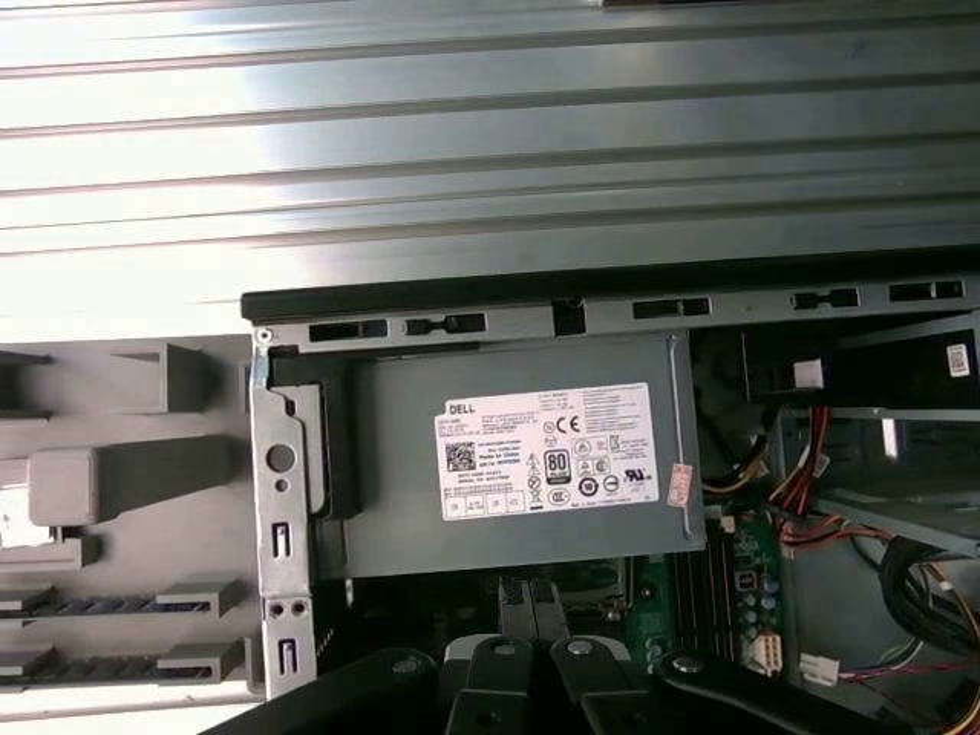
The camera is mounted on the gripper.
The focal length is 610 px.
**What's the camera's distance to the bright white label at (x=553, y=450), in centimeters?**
21.6 cm

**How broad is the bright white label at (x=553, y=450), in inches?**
1.7 in

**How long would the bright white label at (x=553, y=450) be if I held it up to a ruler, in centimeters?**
7.7 cm

